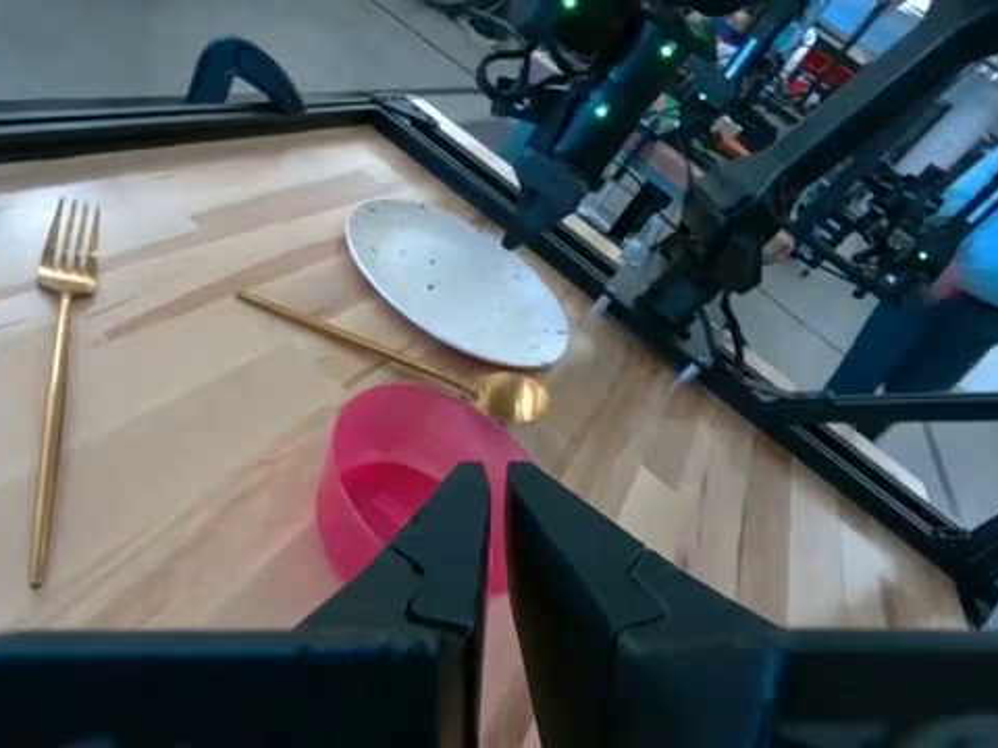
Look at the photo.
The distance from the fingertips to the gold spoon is 35.4 cm.
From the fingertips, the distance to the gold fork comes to 33.8 cm.
